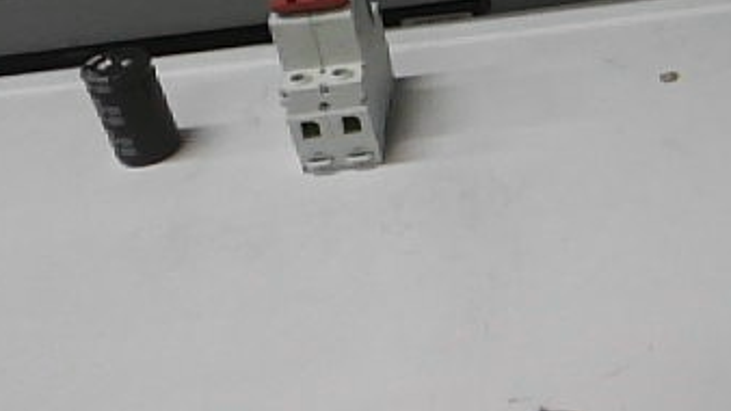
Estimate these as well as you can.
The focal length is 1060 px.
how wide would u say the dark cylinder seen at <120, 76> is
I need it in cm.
around 2.8 centimeters
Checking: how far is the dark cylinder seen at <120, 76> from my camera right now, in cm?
around 46.3 centimeters
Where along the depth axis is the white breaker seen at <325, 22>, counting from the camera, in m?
around 0.439 meters
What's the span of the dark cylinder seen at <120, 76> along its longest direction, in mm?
around 53 millimeters
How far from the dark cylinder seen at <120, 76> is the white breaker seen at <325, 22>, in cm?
around 9.8 centimeters
